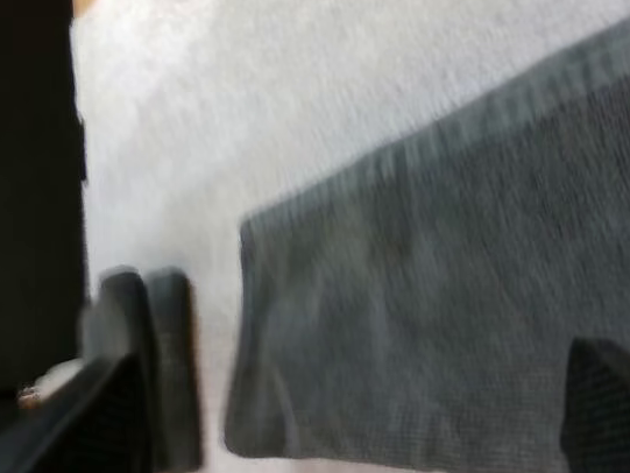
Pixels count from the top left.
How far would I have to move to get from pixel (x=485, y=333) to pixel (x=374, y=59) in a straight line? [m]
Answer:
Best guess: 0.15 m.
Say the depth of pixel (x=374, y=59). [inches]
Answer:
Roughly 14 in.
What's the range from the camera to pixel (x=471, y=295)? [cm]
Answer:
It's roughly 29 cm from the lens.
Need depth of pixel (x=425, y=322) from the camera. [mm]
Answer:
It's roughly 314 mm from the lens.
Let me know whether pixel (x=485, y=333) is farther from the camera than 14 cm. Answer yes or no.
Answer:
yes
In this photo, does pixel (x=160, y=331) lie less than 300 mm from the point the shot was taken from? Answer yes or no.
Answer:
no
